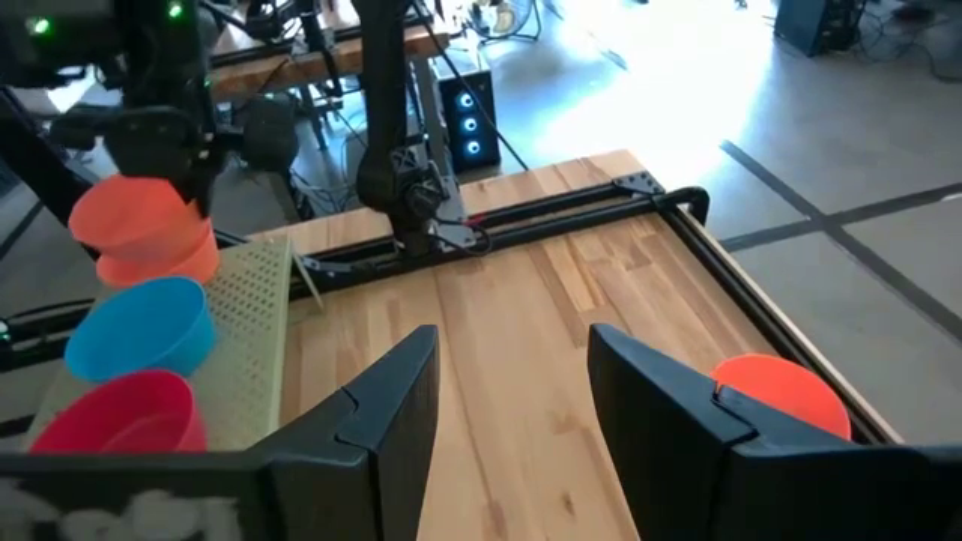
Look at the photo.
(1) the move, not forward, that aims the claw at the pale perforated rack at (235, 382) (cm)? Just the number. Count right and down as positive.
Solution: -22.7, 19.0
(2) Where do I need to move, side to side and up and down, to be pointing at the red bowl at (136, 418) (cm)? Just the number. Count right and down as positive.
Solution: -29.4, 20.0
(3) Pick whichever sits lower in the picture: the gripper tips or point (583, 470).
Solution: point (583, 470)
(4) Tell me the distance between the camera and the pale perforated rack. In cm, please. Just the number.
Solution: 43.1
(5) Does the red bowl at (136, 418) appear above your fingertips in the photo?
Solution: no
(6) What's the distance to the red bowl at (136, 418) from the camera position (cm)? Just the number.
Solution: 40.0
